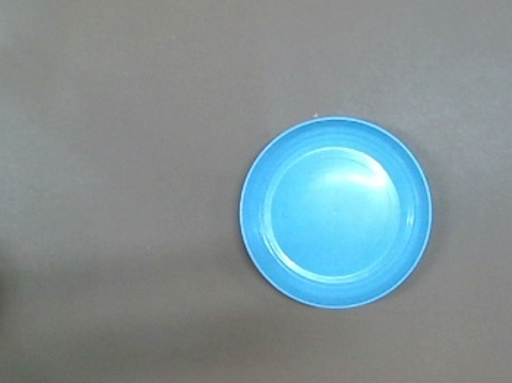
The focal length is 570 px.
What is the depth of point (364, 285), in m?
0.588
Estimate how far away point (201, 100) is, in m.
0.601
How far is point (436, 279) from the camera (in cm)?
60.0
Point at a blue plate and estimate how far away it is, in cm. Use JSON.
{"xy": [335, 202], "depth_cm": 59.1}
